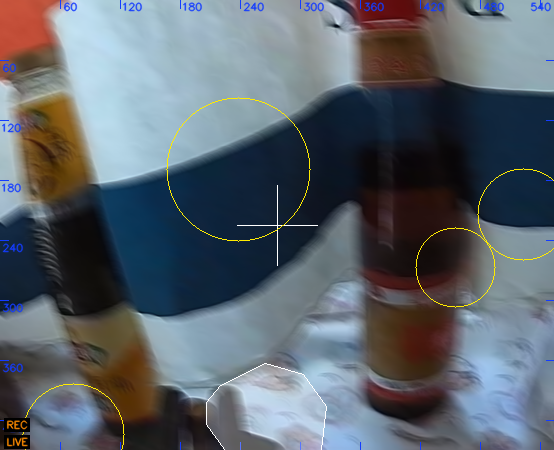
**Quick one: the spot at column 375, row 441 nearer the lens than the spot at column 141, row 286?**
nope

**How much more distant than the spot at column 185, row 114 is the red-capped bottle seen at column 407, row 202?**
about 5.7 centimeters

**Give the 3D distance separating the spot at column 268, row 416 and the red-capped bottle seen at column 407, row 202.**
about 15.9 centimeters

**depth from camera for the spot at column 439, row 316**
about 23.0 centimeters

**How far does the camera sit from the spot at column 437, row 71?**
about 20.5 centimeters

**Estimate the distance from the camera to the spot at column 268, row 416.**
about 27.1 centimeters

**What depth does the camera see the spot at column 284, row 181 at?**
about 20.3 centimeters

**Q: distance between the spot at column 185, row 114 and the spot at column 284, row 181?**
about 5.8 centimeters

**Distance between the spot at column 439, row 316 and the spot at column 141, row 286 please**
about 15.6 centimeters

